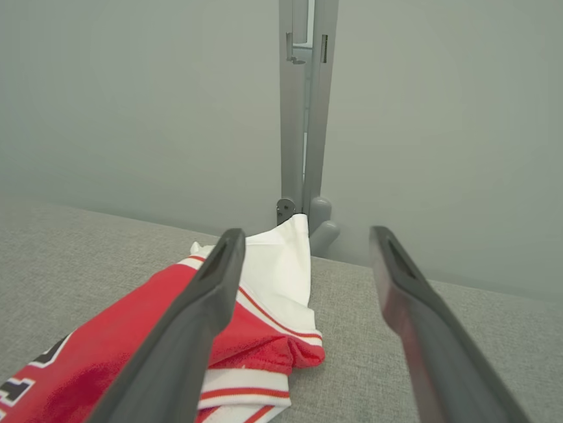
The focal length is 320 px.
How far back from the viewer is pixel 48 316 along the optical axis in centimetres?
21.2

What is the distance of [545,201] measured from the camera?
0.394 metres

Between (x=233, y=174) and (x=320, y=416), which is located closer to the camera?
(x=320, y=416)

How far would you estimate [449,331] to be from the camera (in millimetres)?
68

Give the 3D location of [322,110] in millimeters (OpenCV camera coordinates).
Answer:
(55, -132, 417)

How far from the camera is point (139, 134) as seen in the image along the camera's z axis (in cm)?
52.0

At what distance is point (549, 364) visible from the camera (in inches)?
7.48

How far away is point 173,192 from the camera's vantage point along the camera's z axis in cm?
56.9

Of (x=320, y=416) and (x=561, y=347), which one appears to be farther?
(x=561, y=347)

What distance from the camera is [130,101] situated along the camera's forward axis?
1.610 ft

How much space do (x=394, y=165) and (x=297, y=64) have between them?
0.182 metres

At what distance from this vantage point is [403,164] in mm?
424

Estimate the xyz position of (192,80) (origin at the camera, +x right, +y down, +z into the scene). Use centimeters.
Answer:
(-12.1, -17.9, 44.3)

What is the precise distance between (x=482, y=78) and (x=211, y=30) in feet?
1.069

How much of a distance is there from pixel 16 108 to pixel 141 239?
18.95 inches

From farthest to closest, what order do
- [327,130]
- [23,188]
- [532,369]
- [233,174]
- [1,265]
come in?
[23,188] > [233,174] > [327,130] > [1,265] > [532,369]

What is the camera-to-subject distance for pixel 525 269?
453mm

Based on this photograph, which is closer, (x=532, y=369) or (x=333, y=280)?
(x=532, y=369)

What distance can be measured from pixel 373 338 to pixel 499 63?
326 mm

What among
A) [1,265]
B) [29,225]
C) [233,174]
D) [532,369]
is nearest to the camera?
[532,369]

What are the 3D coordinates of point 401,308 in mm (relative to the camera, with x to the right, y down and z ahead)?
(31, 25, 80)

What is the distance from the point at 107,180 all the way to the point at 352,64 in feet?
1.561

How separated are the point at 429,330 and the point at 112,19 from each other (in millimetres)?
524
